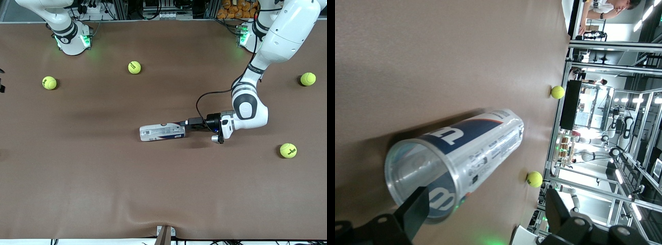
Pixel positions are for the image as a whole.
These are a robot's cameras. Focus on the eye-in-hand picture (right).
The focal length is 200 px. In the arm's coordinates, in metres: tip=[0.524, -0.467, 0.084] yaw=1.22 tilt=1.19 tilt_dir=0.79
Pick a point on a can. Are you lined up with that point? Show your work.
Can: pixel (463, 153)
Going straight down, the gripper lands at: (447, 185)
Error right in the picture ~ 0.012 m
Error up in the picture ~ 0.031 m
Picture right, in the arm's axes = (cos(yaw), sin(yaw)) = (cos(1.22), sin(1.22)) = (0.344, 0.939)
Picture up, in the arm's axes = (-sin(yaw), cos(yaw)) = (-0.939, 0.344)
Move = error right * picture right + error up * picture up = 0.012 * (0.344, 0.939) + 0.031 * (-0.939, 0.344) = (-0.025, 0.022) m
Goal = tip + move = (0.524, -0.467) + (-0.025, 0.022) = (0.499, -0.445) m
Distance to move = sqrt((-0.025)**2 + 0.022**2) = 0.033 m
Lined up (within 0.02 m)? 0.033 >= 0.02, so no
